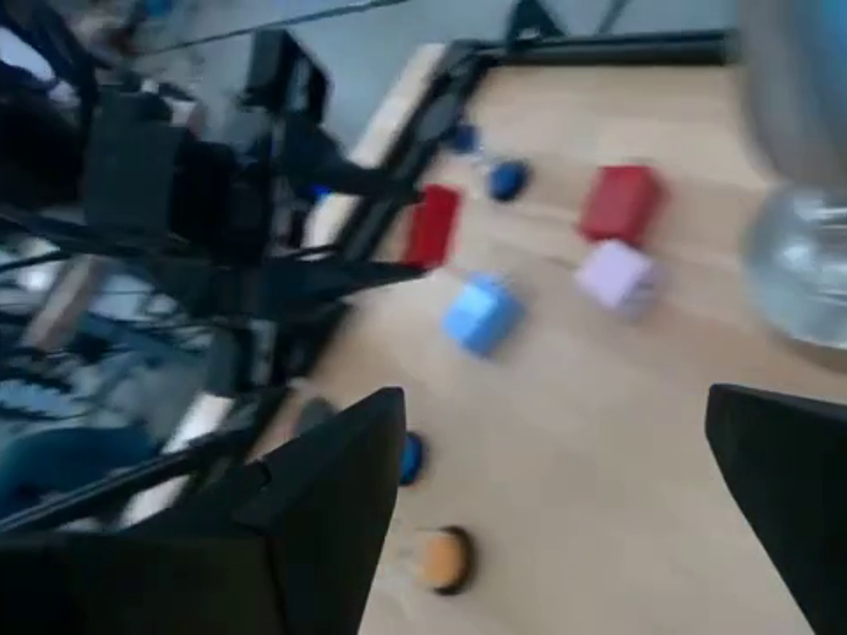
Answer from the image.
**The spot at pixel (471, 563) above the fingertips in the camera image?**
no

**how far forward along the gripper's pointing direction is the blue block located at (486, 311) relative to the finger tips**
roughly 32.5 centimetres

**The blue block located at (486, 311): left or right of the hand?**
left

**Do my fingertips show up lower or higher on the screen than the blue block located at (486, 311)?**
lower

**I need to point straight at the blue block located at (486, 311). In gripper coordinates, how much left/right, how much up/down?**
left 3.0 centimetres, down 9.8 centimetres

